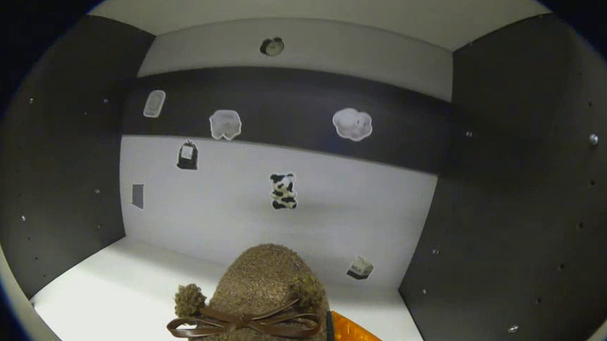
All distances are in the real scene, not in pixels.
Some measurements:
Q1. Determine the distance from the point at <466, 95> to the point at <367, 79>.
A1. 13.0 centimetres.

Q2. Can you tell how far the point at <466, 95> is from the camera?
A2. 21.6 centimetres.

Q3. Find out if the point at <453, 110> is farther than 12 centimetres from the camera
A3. Yes.

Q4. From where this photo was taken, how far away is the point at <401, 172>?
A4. 27.4 centimetres.

